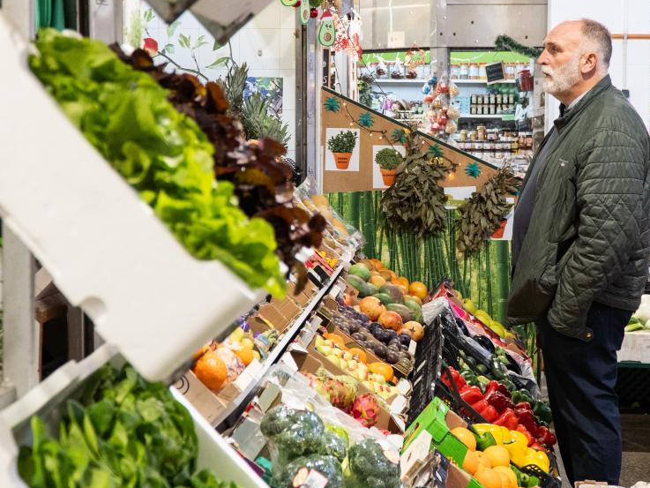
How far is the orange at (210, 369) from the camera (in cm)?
243.4
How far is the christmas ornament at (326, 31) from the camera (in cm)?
528.5
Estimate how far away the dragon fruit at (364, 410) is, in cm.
322.3
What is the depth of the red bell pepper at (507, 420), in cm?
382.8
